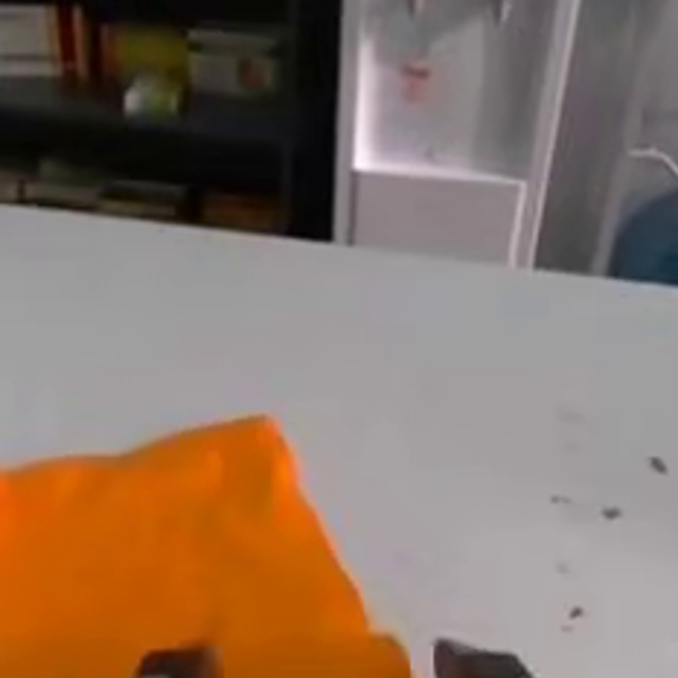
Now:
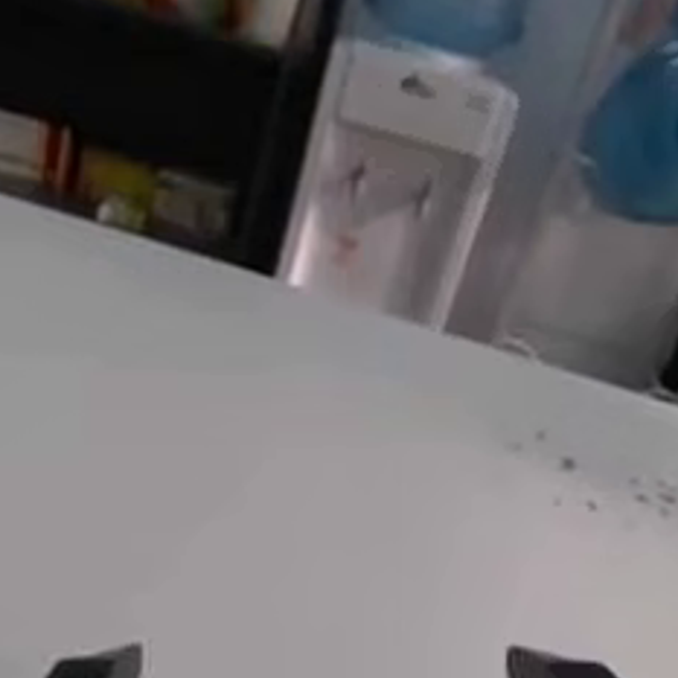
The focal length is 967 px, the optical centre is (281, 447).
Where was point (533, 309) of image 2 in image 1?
[668, 97]
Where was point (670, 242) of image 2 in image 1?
out of view
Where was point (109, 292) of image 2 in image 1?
out of view
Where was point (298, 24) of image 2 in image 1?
out of view
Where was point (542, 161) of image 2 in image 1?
out of view
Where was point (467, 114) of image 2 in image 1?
out of view
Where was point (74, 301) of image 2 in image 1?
out of view
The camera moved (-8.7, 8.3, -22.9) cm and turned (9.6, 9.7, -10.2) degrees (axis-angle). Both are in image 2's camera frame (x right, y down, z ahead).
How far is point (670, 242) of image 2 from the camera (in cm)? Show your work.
Same point in image 1: out of view, so can't triangulate
Depth ≈ 180.7 cm
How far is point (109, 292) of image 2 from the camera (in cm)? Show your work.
Same point in image 1: out of view, so can't triangulate
Depth ≈ 57.6 cm
